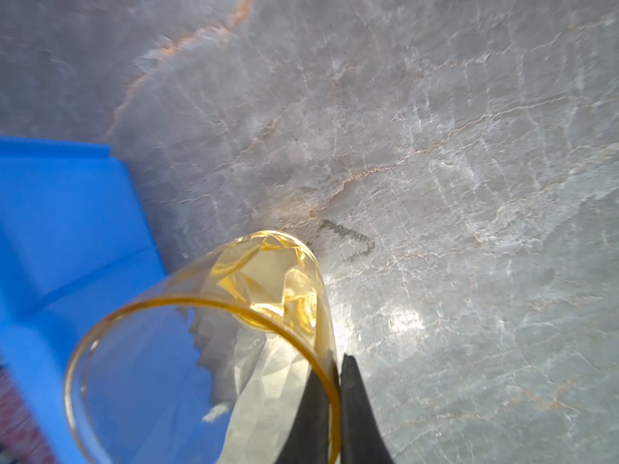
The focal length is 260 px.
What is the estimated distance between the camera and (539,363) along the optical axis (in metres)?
0.19

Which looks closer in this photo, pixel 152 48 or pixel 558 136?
pixel 558 136

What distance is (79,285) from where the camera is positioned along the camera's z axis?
135 mm

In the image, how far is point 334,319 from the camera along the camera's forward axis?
0.20 m

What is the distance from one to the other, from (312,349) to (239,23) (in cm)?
17.6

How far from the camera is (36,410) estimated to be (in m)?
0.12

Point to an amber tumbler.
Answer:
[270, 281]

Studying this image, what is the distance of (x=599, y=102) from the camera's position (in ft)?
0.46

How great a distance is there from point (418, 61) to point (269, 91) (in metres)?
0.09

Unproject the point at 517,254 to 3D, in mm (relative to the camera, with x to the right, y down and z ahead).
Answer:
(144, 15, 169)

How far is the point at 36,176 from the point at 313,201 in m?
0.14

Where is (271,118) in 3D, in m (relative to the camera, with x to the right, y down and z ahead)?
(-0.024, -0.069, 0.170)

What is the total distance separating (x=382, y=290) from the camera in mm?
190

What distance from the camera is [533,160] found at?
6.00 inches

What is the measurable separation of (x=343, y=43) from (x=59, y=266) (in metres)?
0.18

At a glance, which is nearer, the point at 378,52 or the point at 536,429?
the point at 378,52

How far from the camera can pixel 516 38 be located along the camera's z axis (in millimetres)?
138

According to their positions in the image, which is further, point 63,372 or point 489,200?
point 489,200
